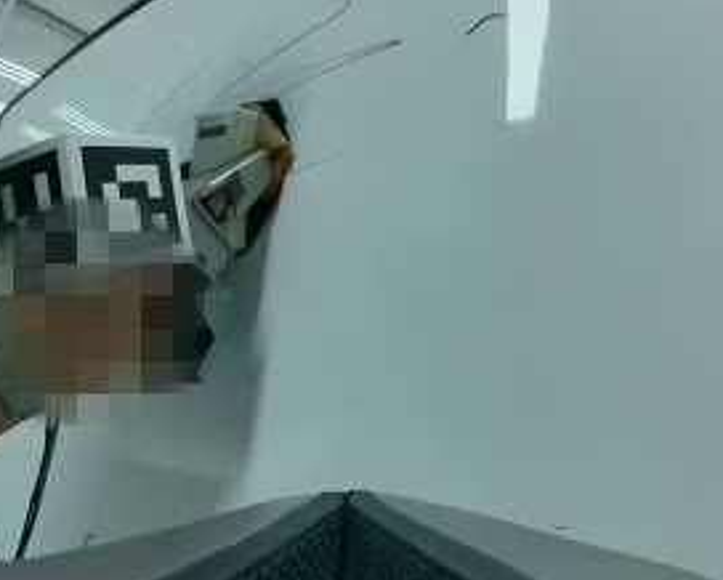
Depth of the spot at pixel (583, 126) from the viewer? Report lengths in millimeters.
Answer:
234 mm
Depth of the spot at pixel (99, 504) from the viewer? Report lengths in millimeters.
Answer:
352 mm
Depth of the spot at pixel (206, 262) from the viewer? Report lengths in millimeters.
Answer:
244 mm
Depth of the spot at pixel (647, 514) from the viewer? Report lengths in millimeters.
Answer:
186 mm
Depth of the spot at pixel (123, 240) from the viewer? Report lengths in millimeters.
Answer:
182 mm
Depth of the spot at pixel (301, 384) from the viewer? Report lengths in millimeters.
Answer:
282 mm
